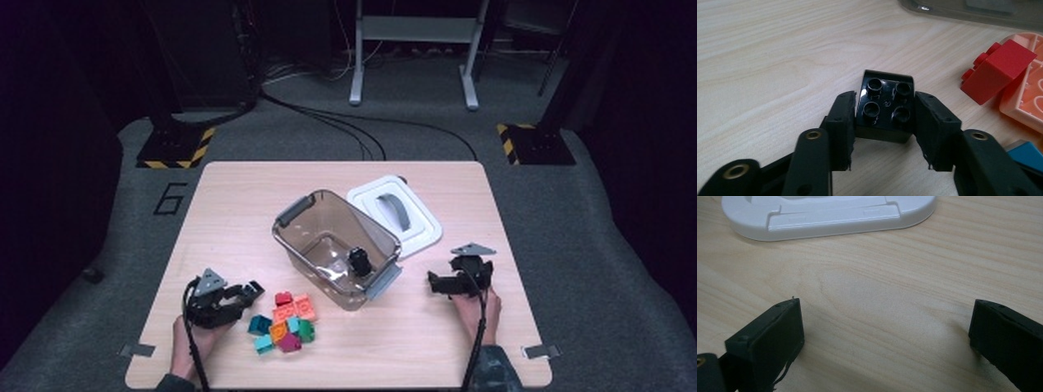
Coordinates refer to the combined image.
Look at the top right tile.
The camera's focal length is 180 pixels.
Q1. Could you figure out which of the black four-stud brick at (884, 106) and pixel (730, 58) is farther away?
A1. That would be pixel (730, 58).

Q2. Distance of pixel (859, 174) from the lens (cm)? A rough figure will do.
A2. Maybe 10 cm.

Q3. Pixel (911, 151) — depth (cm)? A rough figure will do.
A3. Roughly 11 cm from the viewpoint.

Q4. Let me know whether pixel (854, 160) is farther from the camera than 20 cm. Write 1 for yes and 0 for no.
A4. 0

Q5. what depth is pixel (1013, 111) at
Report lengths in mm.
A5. 102 mm.

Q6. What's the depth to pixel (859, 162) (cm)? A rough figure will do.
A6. About 10 cm.

